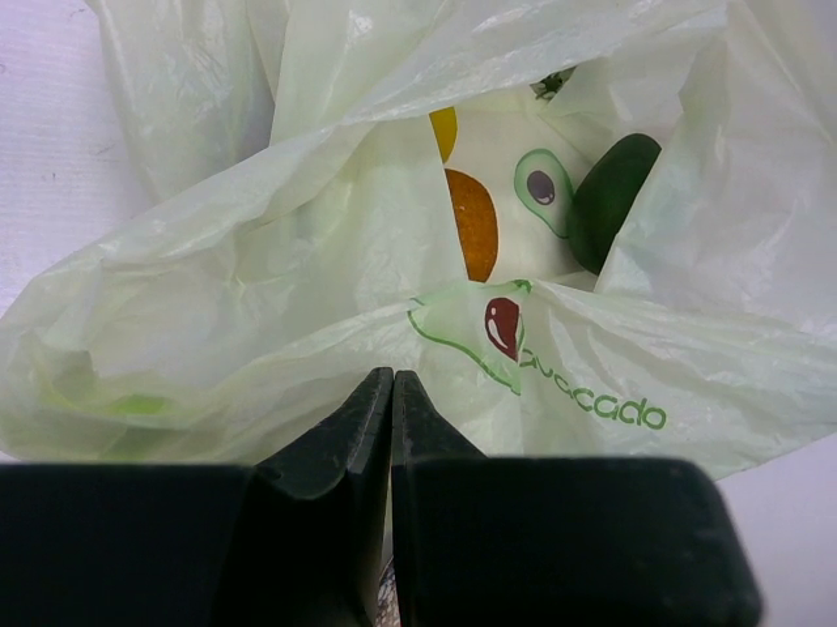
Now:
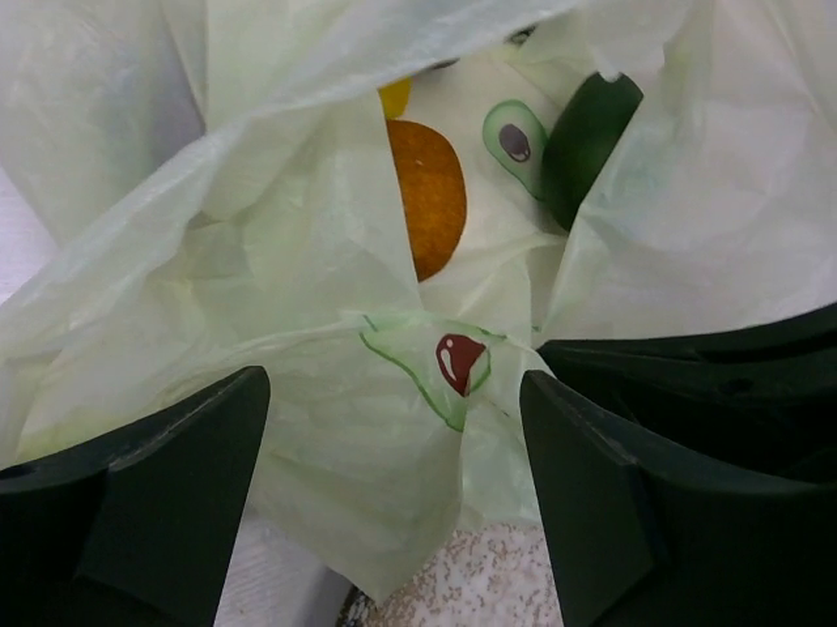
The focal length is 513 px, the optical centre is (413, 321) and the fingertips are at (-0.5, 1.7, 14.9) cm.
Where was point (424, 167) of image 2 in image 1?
[466, 212]
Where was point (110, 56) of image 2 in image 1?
[216, 79]
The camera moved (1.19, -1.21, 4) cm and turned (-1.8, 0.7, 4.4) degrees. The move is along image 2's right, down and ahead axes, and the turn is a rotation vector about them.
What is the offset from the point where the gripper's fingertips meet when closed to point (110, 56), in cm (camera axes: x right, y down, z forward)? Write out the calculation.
Same point in image 1: (216, 79)
Lens distortion: small
Without the rotation = (216, 79) rotated by (1.8, -0.7, -4.4) degrees = (187, 74)
Parallax in x = 187 - 110 = 77 px
Pixels from centre = 187 - 413 = -226 px
Depth = (focal length × move right - pixels from centre × move ahead) / parallax = (513 × 1.19 - (-226) × 4) / 77 = (610.47 - (-904)) / 77 = 1514.47 / 77 = 19.7 cm
Right of the camera ≈ -11.9 cm
Down from the camera ≈ -10.4 cm
From the fingertips = (right, down, depth) - fingertips = (-11.9, -10.4, 19.7) - (-0.5, 1.7, 14.9) = (-11.4, -12.1, 4.8) cm
Between the fingers? no
